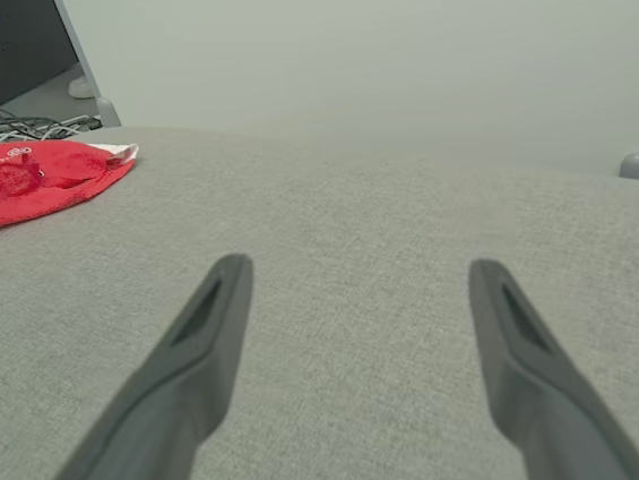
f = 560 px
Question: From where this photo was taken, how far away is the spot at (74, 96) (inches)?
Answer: 86.7 in

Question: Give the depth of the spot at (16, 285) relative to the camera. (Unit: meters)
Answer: 0.372 m

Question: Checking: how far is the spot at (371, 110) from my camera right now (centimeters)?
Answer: 78.3 cm

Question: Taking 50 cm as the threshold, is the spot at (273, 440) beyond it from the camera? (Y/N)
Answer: N

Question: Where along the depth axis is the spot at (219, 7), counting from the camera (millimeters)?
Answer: 838 mm

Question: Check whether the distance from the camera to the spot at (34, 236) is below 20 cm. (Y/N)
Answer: N

